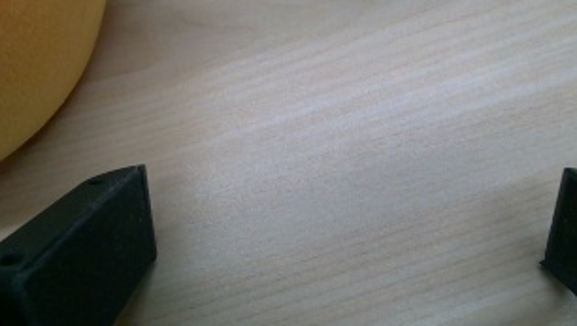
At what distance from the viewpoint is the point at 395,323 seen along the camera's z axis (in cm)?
8.9

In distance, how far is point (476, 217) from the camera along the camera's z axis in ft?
0.32

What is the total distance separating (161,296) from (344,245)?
44 mm

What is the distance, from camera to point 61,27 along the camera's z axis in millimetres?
96

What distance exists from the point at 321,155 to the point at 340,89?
0.072ft

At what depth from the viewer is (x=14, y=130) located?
0.324 ft

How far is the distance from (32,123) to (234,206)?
0.05m

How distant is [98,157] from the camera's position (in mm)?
114

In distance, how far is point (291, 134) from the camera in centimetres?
11.2

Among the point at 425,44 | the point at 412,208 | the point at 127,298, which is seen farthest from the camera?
the point at 425,44

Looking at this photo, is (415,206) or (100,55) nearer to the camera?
(415,206)

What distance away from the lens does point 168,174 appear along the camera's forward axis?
4.32 inches

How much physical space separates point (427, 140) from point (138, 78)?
0.09m

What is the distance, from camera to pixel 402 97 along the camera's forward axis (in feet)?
0.38

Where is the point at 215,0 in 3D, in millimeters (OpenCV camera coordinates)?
(-24, -54, 136)

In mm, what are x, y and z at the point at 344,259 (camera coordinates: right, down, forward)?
(13, 23, 97)

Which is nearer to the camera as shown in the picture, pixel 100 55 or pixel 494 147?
pixel 494 147

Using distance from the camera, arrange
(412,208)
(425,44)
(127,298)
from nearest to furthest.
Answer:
(127,298) < (412,208) < (425,44)

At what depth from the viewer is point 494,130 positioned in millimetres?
108

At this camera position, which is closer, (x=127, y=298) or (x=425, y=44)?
(x=127, y=298)

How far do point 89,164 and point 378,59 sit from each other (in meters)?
0.09

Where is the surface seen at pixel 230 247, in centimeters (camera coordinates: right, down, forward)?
(-1.4, 2.0, 10.0)

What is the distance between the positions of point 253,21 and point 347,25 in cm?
3.0
